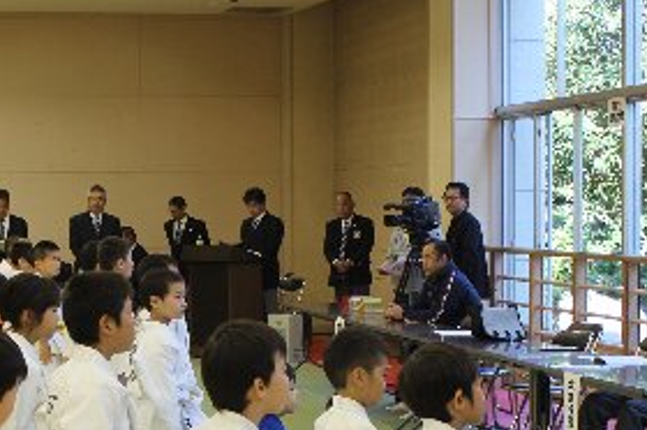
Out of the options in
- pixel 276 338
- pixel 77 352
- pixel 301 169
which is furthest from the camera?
pixel 301 169

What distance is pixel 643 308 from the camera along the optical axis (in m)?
11.6

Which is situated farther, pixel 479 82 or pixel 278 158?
pixel 278 158

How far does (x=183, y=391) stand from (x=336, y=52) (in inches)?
486

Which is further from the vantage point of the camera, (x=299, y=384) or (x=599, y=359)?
(x=299, y=384)

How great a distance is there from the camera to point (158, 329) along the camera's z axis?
629 cm

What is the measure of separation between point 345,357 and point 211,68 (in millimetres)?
14649

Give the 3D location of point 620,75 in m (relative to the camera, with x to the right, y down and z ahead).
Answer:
(2.30, -1.08, 12.33)

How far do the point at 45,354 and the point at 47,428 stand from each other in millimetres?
1091

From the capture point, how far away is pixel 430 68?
15.0m

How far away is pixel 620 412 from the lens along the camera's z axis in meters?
8.39

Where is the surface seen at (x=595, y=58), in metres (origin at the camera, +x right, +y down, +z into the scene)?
(2.19, -1.26, 12.84)

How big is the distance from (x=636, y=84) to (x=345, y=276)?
403 centimetres

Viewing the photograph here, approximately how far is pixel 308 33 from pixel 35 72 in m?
3.30

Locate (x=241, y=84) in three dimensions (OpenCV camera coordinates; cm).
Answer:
(-100, -159, 1882)

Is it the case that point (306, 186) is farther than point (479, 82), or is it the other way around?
point (306, 186)

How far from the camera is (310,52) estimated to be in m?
18.6

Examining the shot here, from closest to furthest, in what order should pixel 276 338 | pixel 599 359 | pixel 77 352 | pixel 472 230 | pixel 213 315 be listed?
pixel 276 338 < pixel 77 352 < pixel 599 359 < pixel 472 230 < pixel 213 315

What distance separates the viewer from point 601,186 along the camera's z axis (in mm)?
12648

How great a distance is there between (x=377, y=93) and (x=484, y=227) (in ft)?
9.83

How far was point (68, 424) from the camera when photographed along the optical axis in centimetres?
457

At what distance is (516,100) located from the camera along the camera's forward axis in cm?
1424

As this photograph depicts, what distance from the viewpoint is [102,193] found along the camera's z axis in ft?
54.0
